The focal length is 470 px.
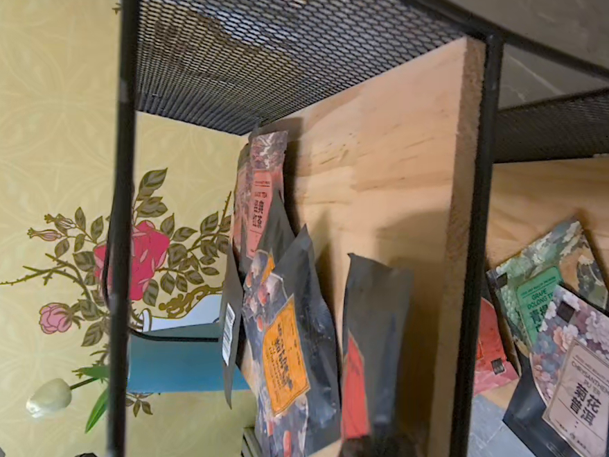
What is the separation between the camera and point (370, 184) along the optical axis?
16.0cm

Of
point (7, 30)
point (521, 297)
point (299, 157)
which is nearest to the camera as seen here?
point (299, 157)

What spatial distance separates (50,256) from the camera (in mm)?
799

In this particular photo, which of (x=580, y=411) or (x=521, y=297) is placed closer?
(x=580, y=411)

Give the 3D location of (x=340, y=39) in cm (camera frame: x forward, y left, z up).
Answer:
(14.6, -1.2, 5.7)

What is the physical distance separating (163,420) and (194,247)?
28.3 cm

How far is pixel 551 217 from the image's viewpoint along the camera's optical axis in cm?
26.2

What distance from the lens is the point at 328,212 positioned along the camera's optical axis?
7.58 inches

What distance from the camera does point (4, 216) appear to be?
2.529 feet

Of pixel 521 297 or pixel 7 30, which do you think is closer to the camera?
pixel 521 297

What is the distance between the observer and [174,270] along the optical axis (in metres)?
0.865

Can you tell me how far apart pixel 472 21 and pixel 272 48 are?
0.260 ft

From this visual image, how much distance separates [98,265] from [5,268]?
0.403ft

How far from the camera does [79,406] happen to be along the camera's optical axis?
2.738ft

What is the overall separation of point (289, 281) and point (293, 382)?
3.9cm

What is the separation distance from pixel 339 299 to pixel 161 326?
2.454ft

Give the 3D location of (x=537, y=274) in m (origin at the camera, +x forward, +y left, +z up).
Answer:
(0.263, -0.139, -0.025)

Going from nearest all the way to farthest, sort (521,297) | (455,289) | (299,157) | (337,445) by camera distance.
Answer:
(455,289) → (337,445) → (299,157) → (521,297)

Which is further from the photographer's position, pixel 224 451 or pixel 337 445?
pixel 224 451

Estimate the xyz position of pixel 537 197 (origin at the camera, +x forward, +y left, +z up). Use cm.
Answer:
(27.2, -14.6, 1.8)

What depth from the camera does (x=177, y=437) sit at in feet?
2.915

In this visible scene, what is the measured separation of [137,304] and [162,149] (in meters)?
0.250

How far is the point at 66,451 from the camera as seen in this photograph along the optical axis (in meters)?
0.836
